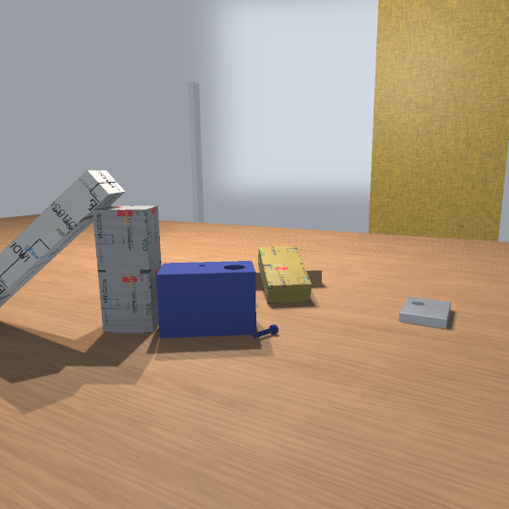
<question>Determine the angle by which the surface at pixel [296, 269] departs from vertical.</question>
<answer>about 71 degrees</answer>
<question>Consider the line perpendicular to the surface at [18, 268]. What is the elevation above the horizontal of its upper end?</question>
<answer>about 0 degrees</answer>
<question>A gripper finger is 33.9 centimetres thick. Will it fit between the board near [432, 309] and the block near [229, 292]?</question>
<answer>no</answer>
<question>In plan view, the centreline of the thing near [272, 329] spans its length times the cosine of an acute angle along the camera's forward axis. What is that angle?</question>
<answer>about 50 degrees</answer>
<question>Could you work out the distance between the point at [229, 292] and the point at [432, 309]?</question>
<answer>about 22.8 centimetres</answer>
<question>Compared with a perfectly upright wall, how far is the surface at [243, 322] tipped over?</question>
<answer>about 0 degrees</answer>
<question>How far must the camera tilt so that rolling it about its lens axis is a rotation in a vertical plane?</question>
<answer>about 11 degrees</answer>
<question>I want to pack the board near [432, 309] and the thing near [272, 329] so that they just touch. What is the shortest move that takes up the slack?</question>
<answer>about 13.7 centimetres</answer>
